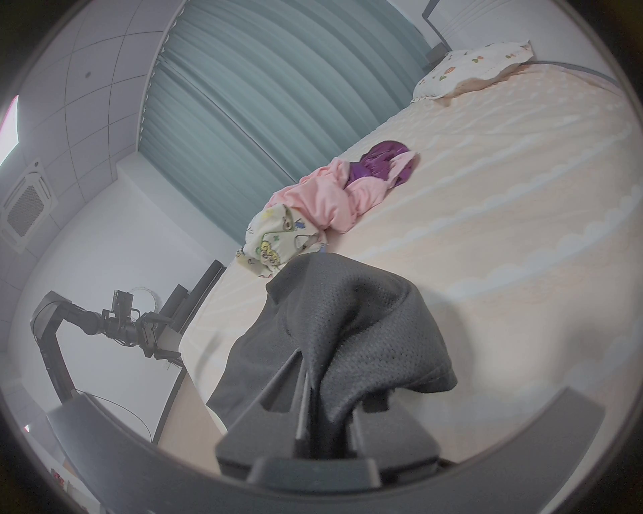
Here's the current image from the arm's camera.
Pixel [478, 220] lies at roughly 0.117 m from the camera.
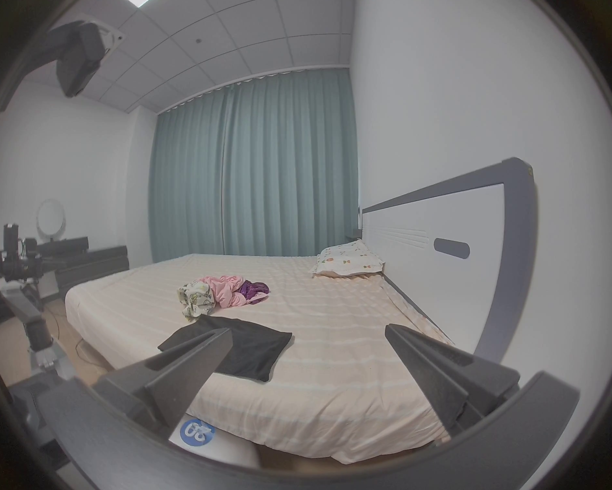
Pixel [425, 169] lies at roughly 0.484 m from the camera.
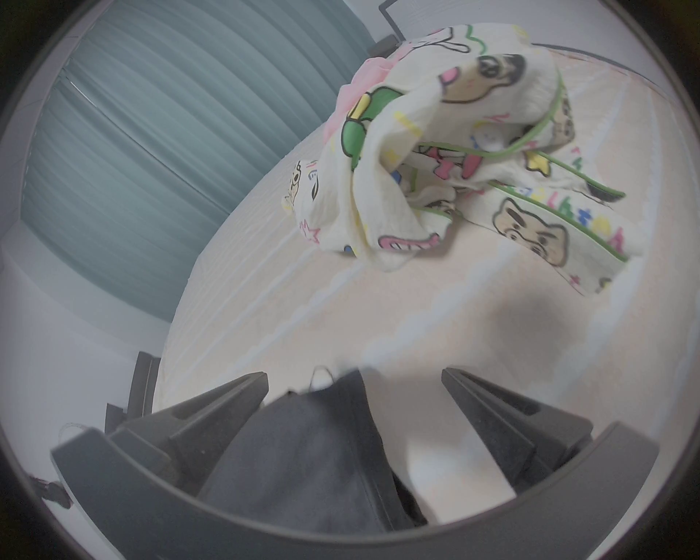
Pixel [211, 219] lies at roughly 1.261 m from the camera.
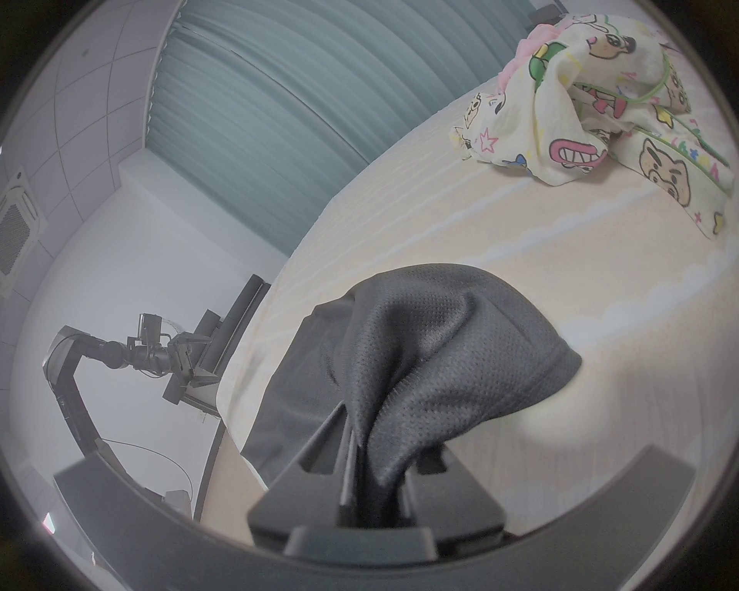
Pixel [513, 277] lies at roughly 0.113 m from the camera.
